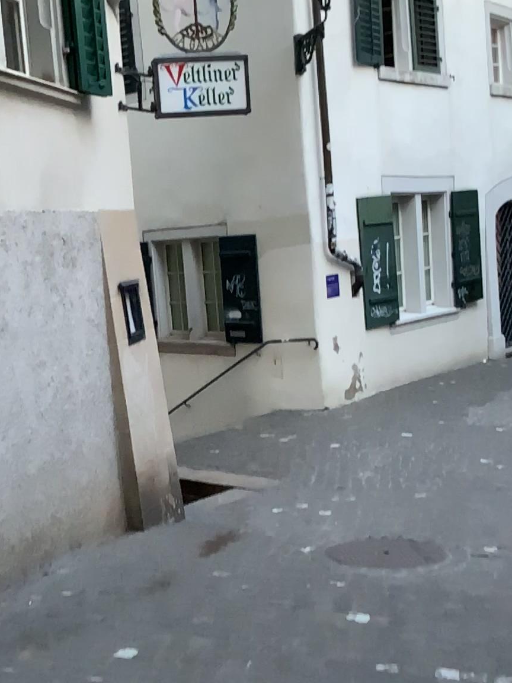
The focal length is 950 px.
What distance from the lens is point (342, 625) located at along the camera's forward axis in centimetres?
424

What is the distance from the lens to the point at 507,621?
430cm

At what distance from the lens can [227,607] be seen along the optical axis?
4493 millimetres

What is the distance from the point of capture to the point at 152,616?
436 cm

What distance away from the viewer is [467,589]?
15.5ft

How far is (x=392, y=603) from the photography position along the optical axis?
14.9 feet

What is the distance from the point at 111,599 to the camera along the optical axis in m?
4.65
